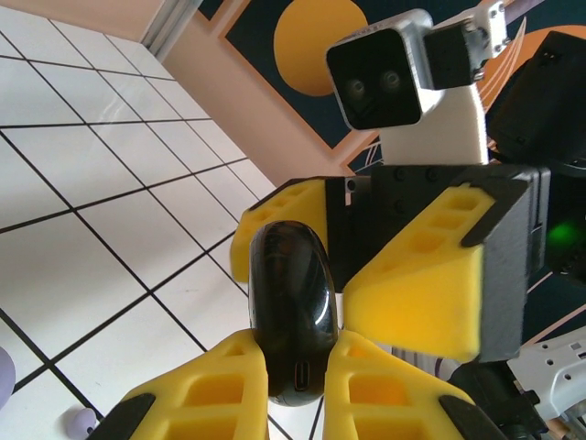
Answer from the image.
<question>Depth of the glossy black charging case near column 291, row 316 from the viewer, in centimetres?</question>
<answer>~7.9 cm</answer>
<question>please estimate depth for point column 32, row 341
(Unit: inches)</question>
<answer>~9.0 in</answer>
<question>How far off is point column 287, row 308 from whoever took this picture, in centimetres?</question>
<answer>~7.9 cm</answer>
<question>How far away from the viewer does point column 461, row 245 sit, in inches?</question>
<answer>~3.9 in</answer>
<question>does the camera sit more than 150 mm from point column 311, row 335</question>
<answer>nope</answer>
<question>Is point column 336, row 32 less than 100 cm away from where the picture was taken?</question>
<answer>yep</answer>
